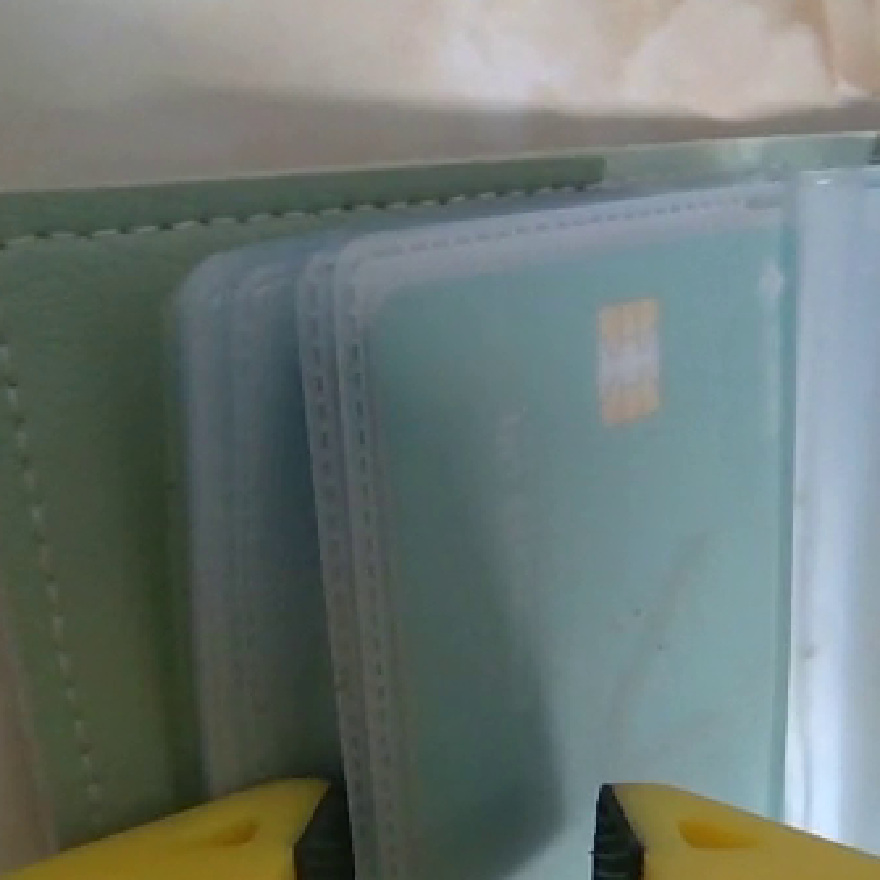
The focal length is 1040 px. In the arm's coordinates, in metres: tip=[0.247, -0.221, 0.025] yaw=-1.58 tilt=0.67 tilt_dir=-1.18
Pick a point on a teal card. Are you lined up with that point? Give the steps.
Teal card: at (560, 550)
Spot straight below the gripper: (469, 828)
Error right in the picture ≈ 0.010 m
Error up in the picture ≈ 0.024 m
Picture right, in the arm's axes = (cos(yaw), sin(yaw)) = (cos(-1.58), sin(-1.58)) = (-0.009, -1.000)
Picture up, in the arm's axes = (-sin(yaw), cos(yaw)) = (1.000, -0.009)
Move = error right · picture right + error up · picture up = 0.010 · (-0.009, -1.000) + 0.024 · (1.000, -0.009) = (0.024, -0.010) m
Goal = tip + move = (0.247, -0.221) + (0.024, -0.010) = (0.271, -0.231) m
Length of the move = √(0.024² + (-0.010)²) = 0.026 m
Lined up (within 0.02 m)? 0.026 ≥ 0.02, so no
